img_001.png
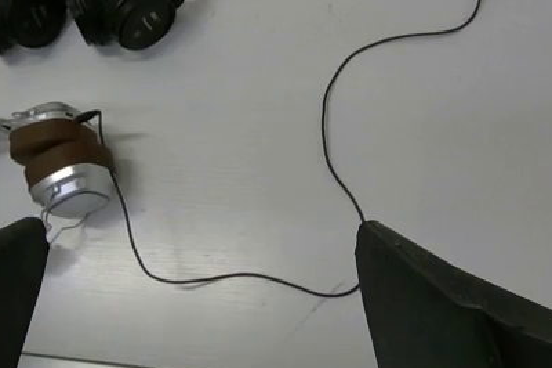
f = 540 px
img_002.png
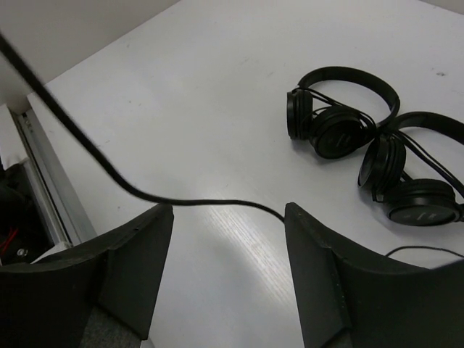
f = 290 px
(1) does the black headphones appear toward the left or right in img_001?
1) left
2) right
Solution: 1) left
